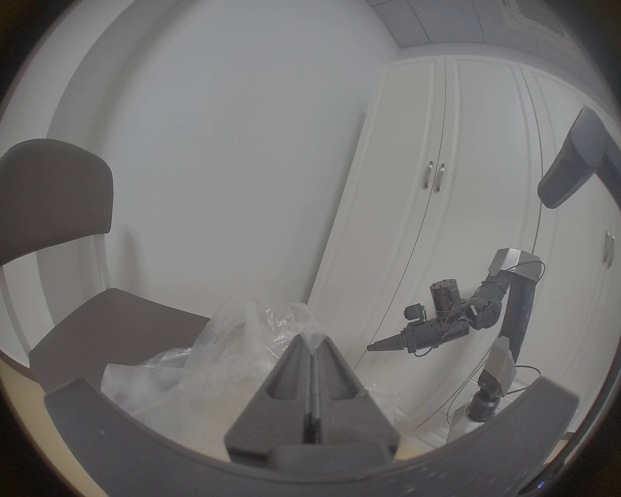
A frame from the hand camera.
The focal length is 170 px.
Q1. Range to the spot at pixel (x=307, y=264)?
A1. ~110.1 cm

Q2. What's the depth of the spot at pixel (x=335, y=126) in this frame?
A2. ~85.4 cm

Q3. What is the distance between the camera and the spot at pixel (x=437, y=261)?
A3. ~48.3 cm

Q4. What's the camera depth reading for the spot at pixel (x=290, y=294)?
A4. ~109.3 cm

Q5. How far does the spot at pixel (x=263, y=136) lie from the point of view of this shot?
A5. ~63.0 cm

Q6. Along the viewing direction, how far away is the spot at pixel (x=412, y=342)?
A6. ~27.5 cm

Q7. Determine the distance from the spot at pixel (x=307, y=264) to the spot at pixel (x=335, y=126).
A7. ~89.1 cm

Q8. How far into the scene is the spot at pixel (x=359, y=292), counting from the camera?
A8. ~68.8 cm

